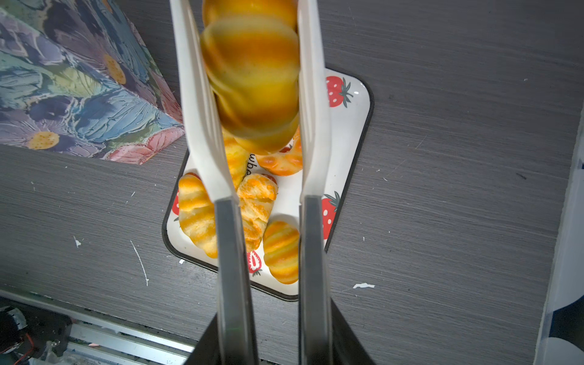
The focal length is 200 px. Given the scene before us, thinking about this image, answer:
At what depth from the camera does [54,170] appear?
0.368 metres

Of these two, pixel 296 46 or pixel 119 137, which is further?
pixel 119 137

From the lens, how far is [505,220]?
1.078 ft

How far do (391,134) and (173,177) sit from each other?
377 millimetres

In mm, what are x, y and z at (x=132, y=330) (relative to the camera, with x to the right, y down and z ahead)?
(-252, 236, 354)

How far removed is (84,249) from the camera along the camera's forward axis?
0.363 metres

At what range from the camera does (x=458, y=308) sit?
1.080 ft

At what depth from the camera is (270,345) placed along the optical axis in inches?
13.50

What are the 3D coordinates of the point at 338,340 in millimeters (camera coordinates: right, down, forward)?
(19, 47, 66)

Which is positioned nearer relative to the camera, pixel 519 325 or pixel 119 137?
pixel 119 137

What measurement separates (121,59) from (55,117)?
85mm

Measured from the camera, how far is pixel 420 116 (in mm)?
338

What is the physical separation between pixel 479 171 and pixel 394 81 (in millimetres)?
195

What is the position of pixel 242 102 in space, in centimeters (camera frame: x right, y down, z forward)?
(-1.6, -3.4, 9.0)

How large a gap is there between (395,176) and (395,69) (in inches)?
6.61

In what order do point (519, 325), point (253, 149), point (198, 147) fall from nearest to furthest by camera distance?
1. point (198, 147)
2. point (253, 149)
3. point (519, 325)

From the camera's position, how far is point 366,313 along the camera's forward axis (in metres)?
0.336

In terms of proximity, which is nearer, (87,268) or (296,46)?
(296,46)

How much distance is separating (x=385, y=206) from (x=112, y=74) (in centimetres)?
39.1

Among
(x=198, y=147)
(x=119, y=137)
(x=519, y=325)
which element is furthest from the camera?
(x=519, y=325)

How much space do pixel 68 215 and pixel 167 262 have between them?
19.6 cm

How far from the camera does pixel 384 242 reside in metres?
0.337

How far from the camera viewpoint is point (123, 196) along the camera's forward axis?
361mm
